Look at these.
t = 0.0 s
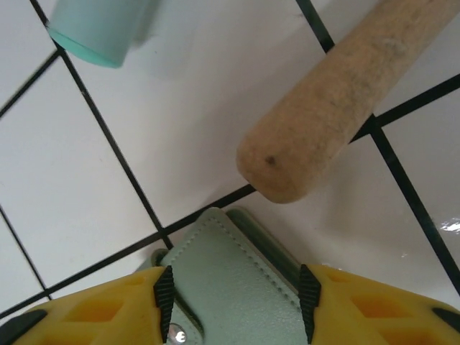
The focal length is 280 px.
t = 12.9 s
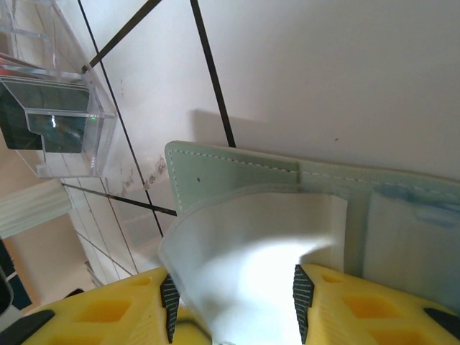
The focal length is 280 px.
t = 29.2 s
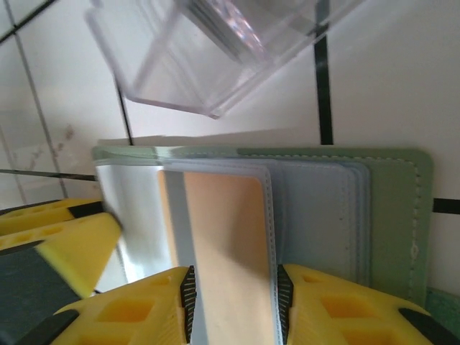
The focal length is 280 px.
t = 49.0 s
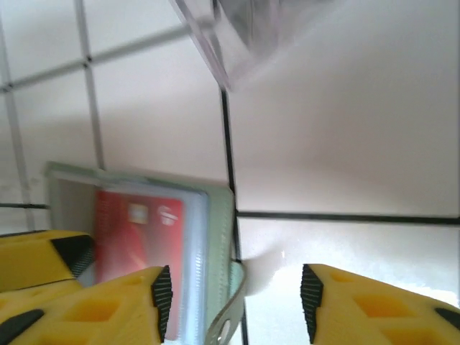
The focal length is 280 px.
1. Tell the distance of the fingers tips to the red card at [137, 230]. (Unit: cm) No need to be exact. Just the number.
10
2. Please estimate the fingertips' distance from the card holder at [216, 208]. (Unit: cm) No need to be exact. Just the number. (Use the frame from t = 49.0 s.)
6
